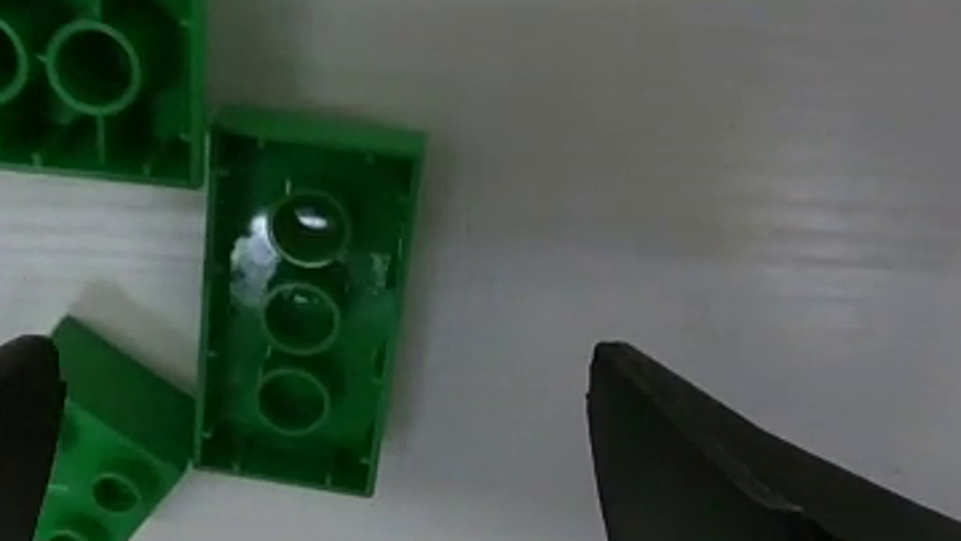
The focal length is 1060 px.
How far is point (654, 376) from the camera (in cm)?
12.6
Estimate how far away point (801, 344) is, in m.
0.172
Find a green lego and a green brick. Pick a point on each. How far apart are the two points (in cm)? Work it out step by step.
Green lego: pixel (311, 204), depth ≈ 16.0 cm
Green brick: pixel (127, 440), depth ≈ 17.2 cm
Gap in the image plane ≈ 4.9 cm
Depth gap = 17.2 - 16.0 = 1.2 cm
Distance = √(gap in the image plane² + depth gap²) = √(4.9² + 1.2²) = 5.0 cm
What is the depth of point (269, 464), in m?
0.180
